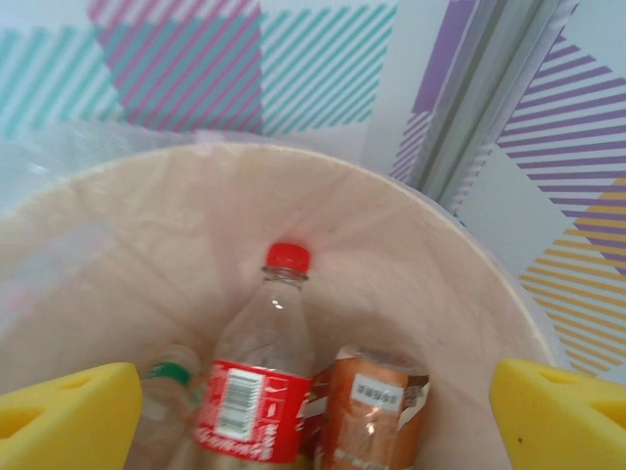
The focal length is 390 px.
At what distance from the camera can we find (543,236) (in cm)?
29.1

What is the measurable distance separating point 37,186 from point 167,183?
0.197 feet

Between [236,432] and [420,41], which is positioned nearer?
[236,432]

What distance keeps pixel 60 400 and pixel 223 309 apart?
0.255 meters

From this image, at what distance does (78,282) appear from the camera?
21.7cm

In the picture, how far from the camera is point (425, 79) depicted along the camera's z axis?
294 millimetres

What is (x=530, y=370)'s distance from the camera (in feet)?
0.266

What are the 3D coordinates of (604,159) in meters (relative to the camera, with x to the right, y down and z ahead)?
(0.184, -0.048, 0.236)

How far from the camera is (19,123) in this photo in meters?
0.216

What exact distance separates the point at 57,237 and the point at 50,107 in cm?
7.9

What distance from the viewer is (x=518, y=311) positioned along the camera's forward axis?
161mm

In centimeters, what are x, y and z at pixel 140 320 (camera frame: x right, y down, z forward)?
(-12.1, 6.1, 27.6)

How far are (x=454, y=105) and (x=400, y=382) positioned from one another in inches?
8.55

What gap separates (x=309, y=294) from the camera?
0.298 meters

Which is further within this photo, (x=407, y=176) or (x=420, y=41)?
(x=407, y=176)

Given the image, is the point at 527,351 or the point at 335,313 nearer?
the point at 527,351

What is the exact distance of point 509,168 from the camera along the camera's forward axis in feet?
1.006
